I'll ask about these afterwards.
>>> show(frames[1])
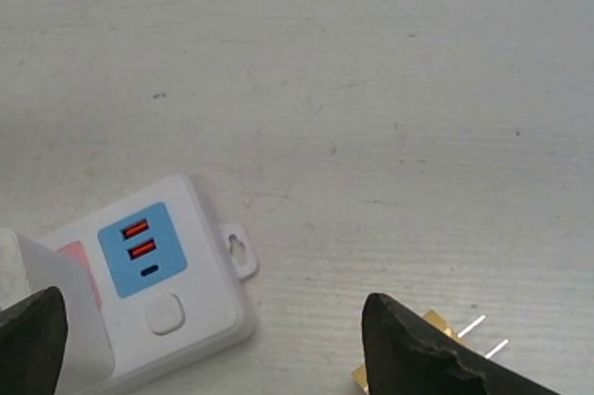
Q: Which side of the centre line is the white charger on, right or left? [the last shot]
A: left
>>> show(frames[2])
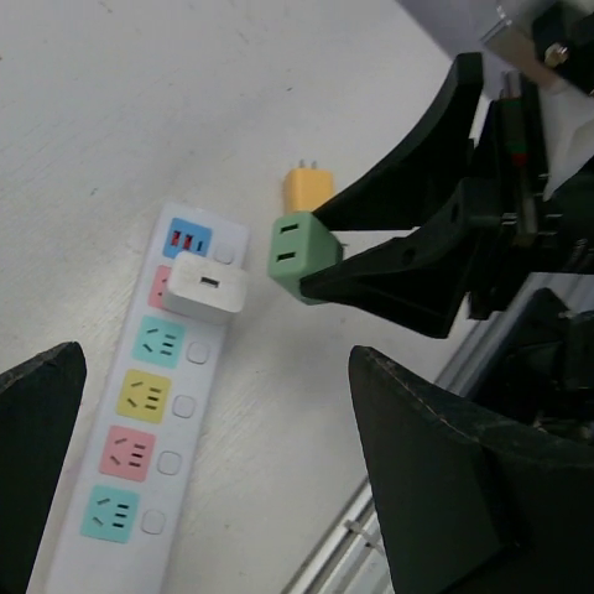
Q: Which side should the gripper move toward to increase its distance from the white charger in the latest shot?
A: right
